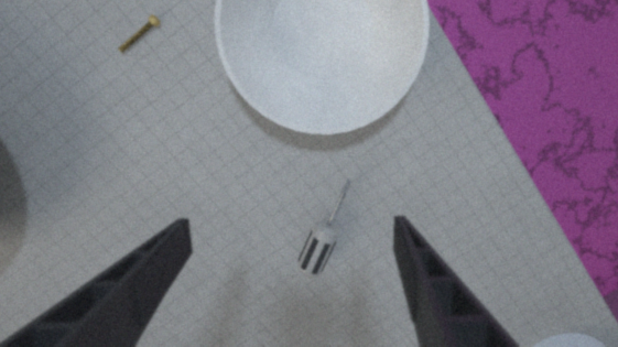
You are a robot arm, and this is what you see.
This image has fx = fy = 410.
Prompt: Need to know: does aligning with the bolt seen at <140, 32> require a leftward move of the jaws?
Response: yep

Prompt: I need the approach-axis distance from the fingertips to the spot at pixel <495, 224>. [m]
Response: 0.163 meters

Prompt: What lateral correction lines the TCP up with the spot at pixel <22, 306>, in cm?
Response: 22.7 centimeters to the left

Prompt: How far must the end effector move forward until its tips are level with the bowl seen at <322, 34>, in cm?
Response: 15.3 centimeters

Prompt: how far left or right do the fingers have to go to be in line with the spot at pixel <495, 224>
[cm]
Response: 13.5 centimeters to the right

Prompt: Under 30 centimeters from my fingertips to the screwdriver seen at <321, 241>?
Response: yep

